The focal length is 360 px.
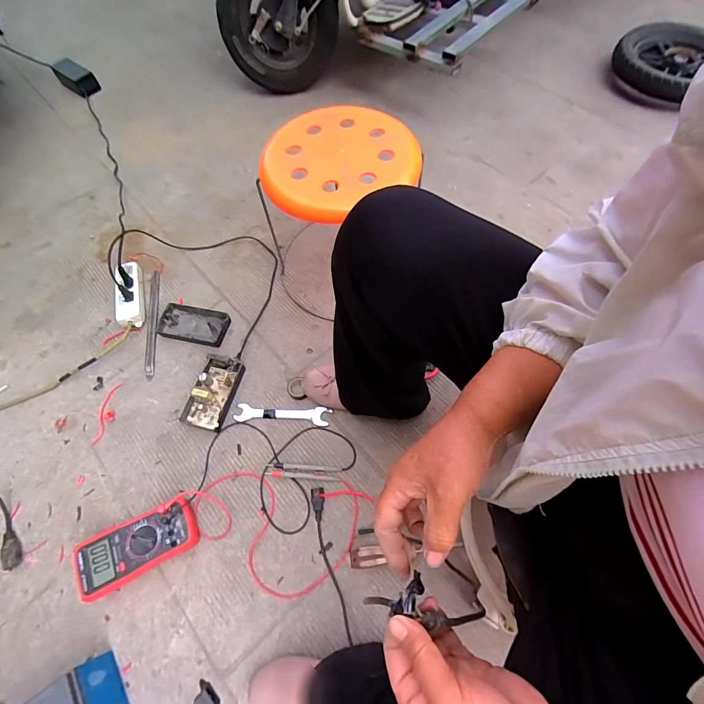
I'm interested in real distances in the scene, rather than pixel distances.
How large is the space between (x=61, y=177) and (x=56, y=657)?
1199 mm

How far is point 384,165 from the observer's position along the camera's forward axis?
0.64m

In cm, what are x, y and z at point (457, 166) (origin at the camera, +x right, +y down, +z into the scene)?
(29.5, -51.7, 101.2)

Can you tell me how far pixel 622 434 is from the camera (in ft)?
0.65

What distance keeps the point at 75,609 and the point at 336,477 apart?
0.48 meters

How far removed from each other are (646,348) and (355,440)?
0.55 m

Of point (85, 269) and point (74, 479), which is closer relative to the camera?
point (74, 479)

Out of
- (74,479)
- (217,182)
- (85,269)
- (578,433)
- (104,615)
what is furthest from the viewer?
(217,182)

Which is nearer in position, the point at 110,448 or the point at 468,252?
the point at 468,252

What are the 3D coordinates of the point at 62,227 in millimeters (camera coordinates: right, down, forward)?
(-793, -341, 998)

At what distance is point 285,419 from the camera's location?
72.5 centimetres

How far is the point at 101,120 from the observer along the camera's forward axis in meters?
1.16

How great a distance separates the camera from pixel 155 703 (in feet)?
1.82

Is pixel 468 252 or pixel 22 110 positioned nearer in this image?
pixel 468 252

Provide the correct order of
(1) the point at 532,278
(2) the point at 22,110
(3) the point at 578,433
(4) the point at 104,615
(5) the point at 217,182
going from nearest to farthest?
(3) the point at 578,433, (1) the point at 532,278, (4) the point at 104,615, (5) the point at 217,182, (2) the point at 22,110

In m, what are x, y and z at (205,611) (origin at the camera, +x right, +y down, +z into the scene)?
(-0.242, 0.429, 0.601)

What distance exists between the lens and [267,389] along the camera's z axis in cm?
75.8

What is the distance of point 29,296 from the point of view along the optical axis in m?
0.89

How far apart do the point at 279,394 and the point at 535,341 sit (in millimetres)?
554

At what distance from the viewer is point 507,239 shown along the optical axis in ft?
1.23

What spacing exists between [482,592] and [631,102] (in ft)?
4.43

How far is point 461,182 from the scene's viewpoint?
0.98 m

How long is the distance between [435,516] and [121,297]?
847 mm
